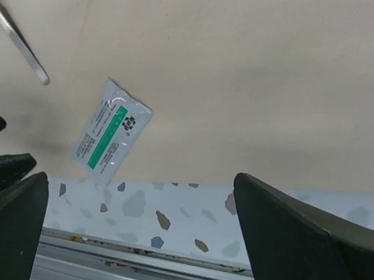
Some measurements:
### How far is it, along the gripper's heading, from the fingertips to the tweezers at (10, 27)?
Close to 18.9 centimetres.

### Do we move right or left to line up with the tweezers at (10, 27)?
Pretty sure it's left.

